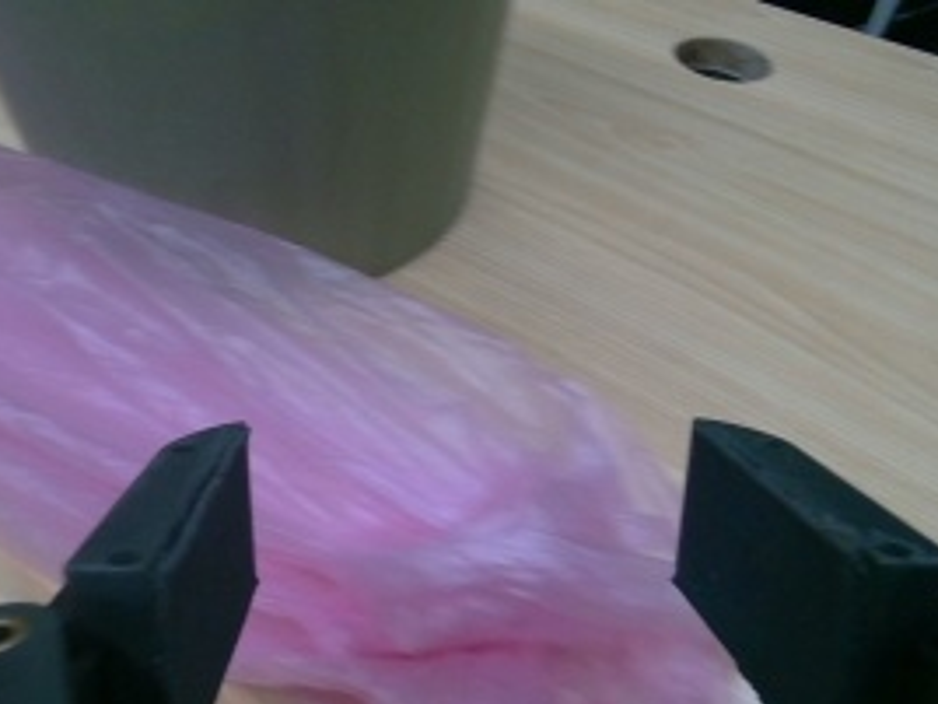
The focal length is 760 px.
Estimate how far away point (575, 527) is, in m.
0.196
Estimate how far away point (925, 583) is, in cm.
6.6
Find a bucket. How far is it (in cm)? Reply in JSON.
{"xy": [243, 106], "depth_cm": 21.4}
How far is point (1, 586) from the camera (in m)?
0.188
